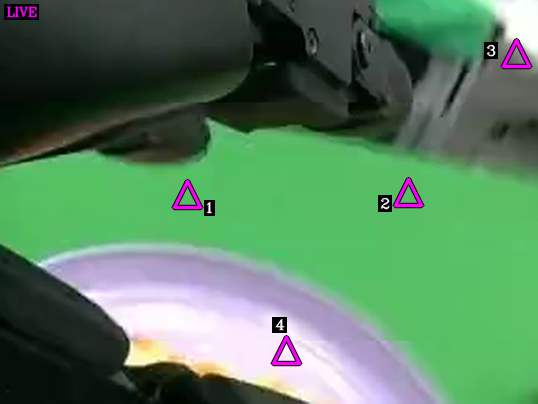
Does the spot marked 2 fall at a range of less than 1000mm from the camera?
yes
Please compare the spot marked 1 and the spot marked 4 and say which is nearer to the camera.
spot marked 4
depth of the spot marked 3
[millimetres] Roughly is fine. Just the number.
1071
